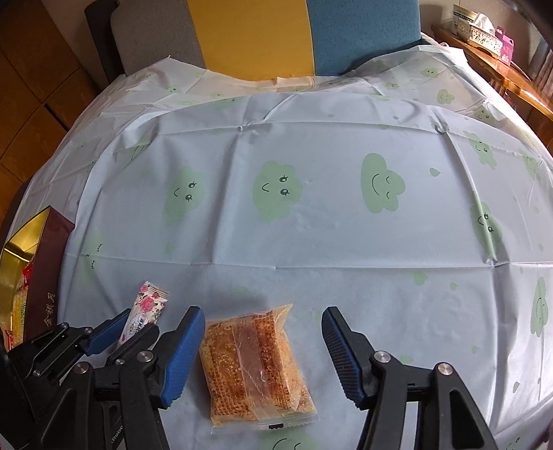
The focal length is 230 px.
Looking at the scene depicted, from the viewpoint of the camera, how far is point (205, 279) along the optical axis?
0.577ft

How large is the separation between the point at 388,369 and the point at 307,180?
0.567 feet

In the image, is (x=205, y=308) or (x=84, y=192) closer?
(x=205, y=308)

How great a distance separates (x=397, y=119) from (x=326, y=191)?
0.15m

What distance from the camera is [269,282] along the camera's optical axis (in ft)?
0.56

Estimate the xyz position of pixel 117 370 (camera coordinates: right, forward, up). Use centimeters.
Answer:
(-5.7, 5.7, -5.1)

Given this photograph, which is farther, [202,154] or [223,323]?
[202,154]

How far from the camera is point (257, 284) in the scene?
170mm

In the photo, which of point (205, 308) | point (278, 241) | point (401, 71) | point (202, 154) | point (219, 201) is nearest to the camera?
point (205, 308)

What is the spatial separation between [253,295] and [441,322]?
150mm

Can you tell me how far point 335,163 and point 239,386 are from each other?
0.664 ft

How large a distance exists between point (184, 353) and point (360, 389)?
69mm

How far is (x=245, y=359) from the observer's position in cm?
12.7

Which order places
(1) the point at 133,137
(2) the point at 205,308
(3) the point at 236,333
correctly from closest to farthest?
(3) the point at 236,333 → (2) the point at 205,308 → (1) the point at 133,137

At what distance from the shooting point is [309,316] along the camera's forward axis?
0.506 feet

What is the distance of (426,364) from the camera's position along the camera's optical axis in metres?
0.12

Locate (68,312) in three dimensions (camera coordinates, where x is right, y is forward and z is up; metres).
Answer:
(-0.239, 0.172, -0.093)

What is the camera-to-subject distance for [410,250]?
0.543 feet

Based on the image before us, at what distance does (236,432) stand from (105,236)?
237 millimetres

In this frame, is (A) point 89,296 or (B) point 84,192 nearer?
(A) point 89,296

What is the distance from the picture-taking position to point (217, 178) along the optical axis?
22.5 cm

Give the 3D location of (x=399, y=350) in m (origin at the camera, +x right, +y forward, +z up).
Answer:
(0.090, 0.131, -0.086)

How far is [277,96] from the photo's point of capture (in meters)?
0.28
